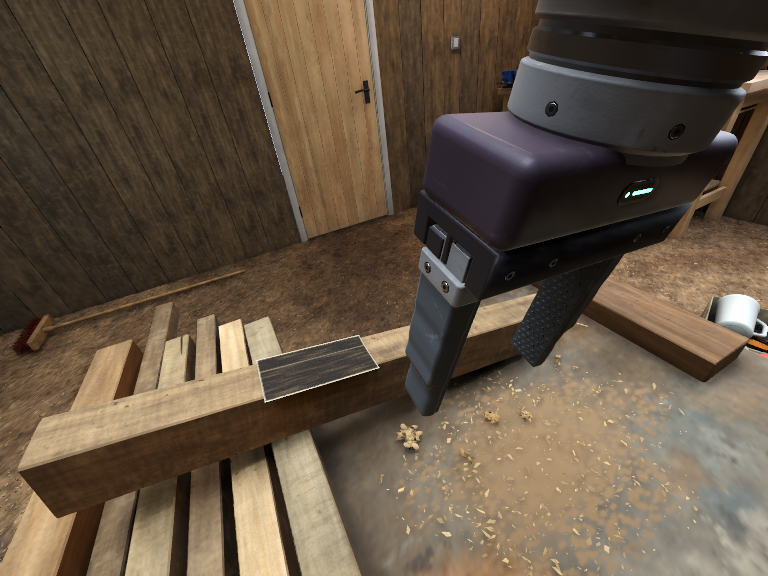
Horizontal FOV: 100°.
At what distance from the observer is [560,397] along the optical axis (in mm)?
459

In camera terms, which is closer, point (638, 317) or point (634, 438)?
point (634, 438)

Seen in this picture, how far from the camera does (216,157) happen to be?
2.174 m

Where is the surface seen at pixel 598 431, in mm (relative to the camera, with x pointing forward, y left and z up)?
(413, -277, -185)

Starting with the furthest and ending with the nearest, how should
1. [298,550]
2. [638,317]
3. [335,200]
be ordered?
[335,200]
[638,317]
[298,550]

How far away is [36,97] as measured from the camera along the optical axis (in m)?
1.684

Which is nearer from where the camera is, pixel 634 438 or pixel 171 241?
pixel 634 438

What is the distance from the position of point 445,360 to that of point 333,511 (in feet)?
0.794

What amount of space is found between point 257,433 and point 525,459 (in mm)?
318

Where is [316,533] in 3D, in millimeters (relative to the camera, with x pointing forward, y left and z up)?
(287, 60, -220)

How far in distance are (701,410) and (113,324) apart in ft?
8.758

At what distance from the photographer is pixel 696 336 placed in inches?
18.57

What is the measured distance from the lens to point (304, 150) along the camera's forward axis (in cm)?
241.8

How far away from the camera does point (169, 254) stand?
2310 mm

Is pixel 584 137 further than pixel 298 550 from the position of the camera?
No

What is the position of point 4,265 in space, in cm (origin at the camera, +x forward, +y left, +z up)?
(192.6, 228.2, 13.5)

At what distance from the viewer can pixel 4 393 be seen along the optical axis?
1627 mm

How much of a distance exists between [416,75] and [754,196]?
2.489 metres

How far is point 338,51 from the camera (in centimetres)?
222.7

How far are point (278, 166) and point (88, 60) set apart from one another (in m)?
1.087

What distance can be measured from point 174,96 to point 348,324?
1.737 metres

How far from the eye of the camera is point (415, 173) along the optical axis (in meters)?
2.948

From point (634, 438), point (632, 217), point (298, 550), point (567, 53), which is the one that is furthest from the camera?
point (634, 438)
